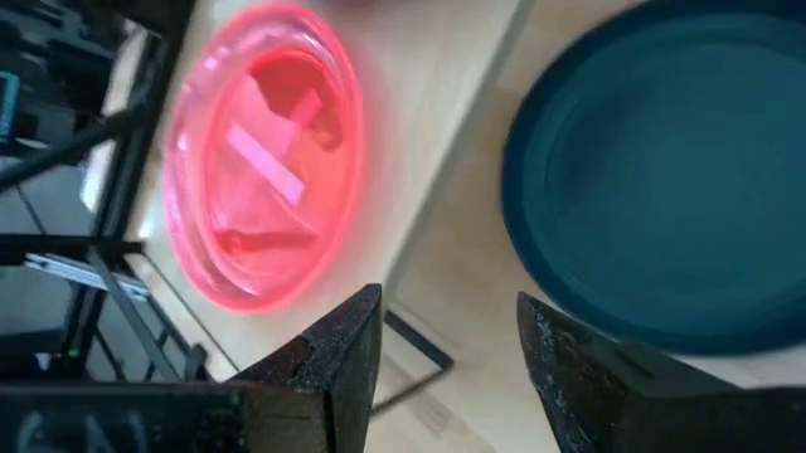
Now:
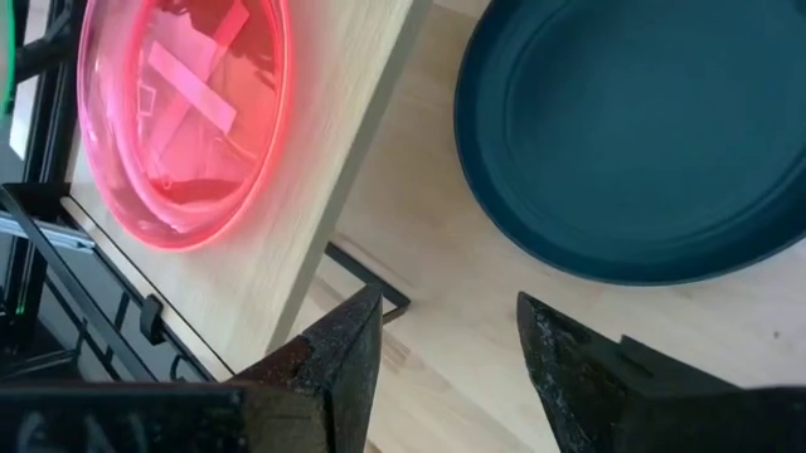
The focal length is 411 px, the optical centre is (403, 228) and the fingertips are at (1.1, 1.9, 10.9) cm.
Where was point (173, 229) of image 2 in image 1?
[241, 291]
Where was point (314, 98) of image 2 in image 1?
[380, 175]
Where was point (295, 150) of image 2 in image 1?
[361, 222]
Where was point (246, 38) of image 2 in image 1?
[318, 122]
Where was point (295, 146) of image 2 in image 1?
[361, 219]
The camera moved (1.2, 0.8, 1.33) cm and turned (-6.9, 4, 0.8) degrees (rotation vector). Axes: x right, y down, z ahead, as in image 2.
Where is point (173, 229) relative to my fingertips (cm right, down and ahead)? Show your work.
Same point in image 1: (241, 291)
Lens distortion: small
Corrected for the turn = (241, 291) rotated by (6.9, -4, -0.8) degrees = (210, 245)
Shift in x = 210 - 173 = 37 px
Pixels from centre = 210 - 403 = -193 px
Depth = (focal length * move right - pixels from centre * move ahead) / shift = (411 * 1.2 - (-193) * 1.33) / 37 = (493.2 - (-256.69)) / 37 = 749.89 / 37 = 20.3 cm
Right of the camera = (x - centre x) * depth / focal length = (173 - 403) * 20.3 / 411 = -11.4 cm
Down from the camera = (y - centre y) * depth / focal length = (229 - 228) * 20.3 / 411 = 0.0 cm
From the fingertips = (right, down, depth) - fingertips = (-11.4, 0.0, 20.3) - (1.1, 1.9, 10.9) = (-12.5, -1.9, 9.4) cm
Would closing now pinch that exact spot? no
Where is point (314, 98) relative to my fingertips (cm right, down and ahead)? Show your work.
Same point in image 1: (380, 175)
Lens distortion: small
Corrected for the turn = (380, 175) rotated by (6.9, -4, -0.8) degrees = (349, 124)
Shift in x = 349 - 314 = 35 px
Pixels from centre = 349 - 403 = -54 px
Depth = (focal length * move right - pixels from centre * move ahead) / shift = (411 * 1.2 - (-54) * 1.33) / 35 = (493.2 - (-71.82)) / 35 = 565.02 / 35 = 16.1 cm
Right of the camera = (x - centre x) * depth / focal length = (314 - 403) * 16.1 / 411 = -3.5 cm
Down from the camera = (y - centre y) * depth / focal length = (98 - 228) * 16.1 / 411 = -5.1 cm
From the fingertips = (right, down, depth) - fingertips = (-3.5, -5.1, 16.1) - (1.1, 1.9, 10.9) = (-4.6, -7.0, 5.2) cm
Would closing now pinch that exact spot? no
